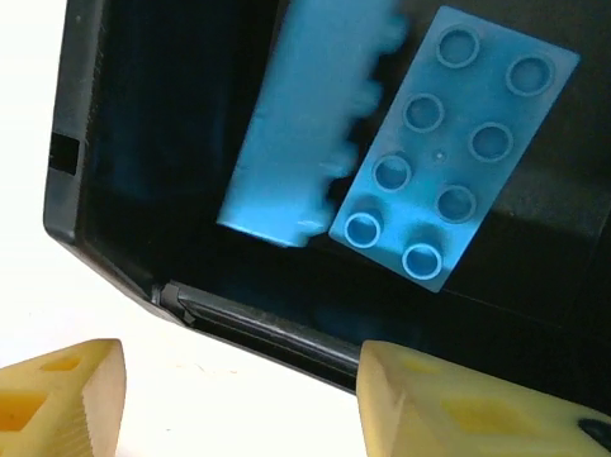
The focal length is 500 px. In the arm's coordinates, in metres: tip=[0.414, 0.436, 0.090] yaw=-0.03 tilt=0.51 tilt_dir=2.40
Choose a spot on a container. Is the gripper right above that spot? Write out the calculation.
Container: pixel (89, 71)
Where the gripper would land: (293, 302)
Gap right in the image ≈ -0.026 m
Gap up in the image ≈ 0.054 m
Image right, in the arm's axes = (cos(yaw), sin(yaw)) = (cos(-0.03), sin(-0.03)) = (1.000, -0.030)
Image up, in the arm's axes = (-sin(yaw), cos(yaw)) = (0.030, 1.000)
Move = gap right × image right + gap up × image up = -0.026 × (1.000, -0.030) + 0.054 × (0.030, 1.000) = (-0.024, 0.055) m
Goal = tip + move = (0.414, 0.436) + (-0.024, 0.055) = (0.390, 0.491) m
Distance to move = √((-0.024)² + 0.055²) = 0.060 m
Lined up (within 0.02 m)? 0.060 ≥ 0.02, so no
